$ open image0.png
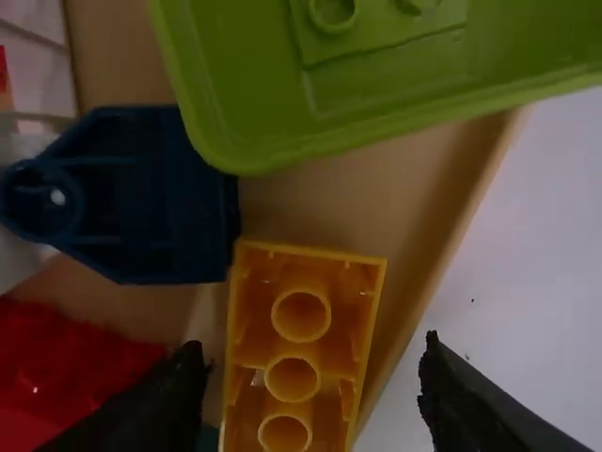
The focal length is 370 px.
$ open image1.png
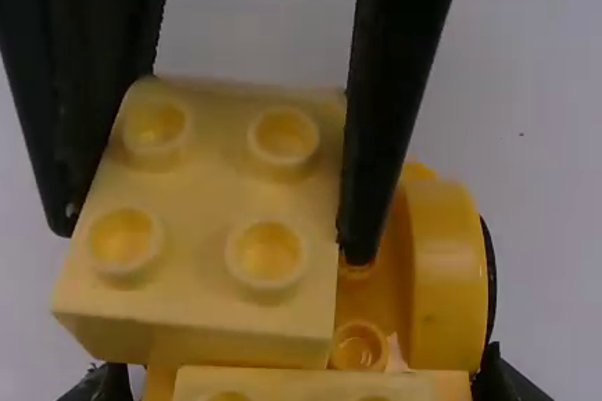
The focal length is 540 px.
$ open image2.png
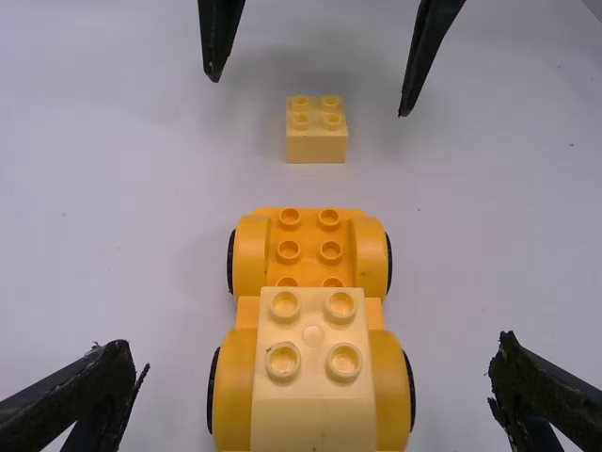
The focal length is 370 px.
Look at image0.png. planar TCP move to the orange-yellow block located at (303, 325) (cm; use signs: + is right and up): (-0.2, +1.9)
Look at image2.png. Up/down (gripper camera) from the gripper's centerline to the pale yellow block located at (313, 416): down
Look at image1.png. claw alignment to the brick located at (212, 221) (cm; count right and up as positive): (-1.0, +4.0)
